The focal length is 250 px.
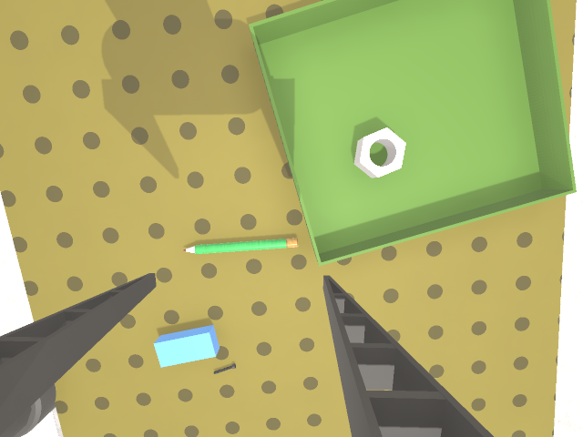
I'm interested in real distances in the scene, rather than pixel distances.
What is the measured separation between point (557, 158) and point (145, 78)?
0.389 metres

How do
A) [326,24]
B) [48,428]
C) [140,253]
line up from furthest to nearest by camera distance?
[48,428] → [140,253] → [326,24]

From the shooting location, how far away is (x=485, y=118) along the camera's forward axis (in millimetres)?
245

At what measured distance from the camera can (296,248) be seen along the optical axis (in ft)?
0.866

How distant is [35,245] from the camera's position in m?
0.261

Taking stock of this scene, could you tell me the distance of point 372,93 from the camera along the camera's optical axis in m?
0.241

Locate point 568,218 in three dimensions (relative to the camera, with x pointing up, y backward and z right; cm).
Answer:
(0.2, -113.4, 123.8)

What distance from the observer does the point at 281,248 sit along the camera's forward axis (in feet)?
0.866

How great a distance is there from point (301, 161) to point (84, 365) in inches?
12.76

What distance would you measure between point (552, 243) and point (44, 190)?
0.523 m

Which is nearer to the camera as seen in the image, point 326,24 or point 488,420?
point 326,24

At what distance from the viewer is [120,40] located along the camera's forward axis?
9.25 inches

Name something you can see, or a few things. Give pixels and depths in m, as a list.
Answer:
- tray [434, 96]: 0.242 m
- pen [243, 246]: 0.254 m
- block [187, 346]: 0.263 m
- nut [391, 147]: 0.236 m
- bolt [225, 369]: 0.279 m

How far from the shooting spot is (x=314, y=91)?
24.0 centimetres

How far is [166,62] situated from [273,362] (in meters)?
0.325

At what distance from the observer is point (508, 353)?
11.14 inches

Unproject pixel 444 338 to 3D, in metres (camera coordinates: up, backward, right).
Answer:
(-0.132, -0.280, 0.169)

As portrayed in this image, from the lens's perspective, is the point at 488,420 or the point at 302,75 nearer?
the point at 302,75
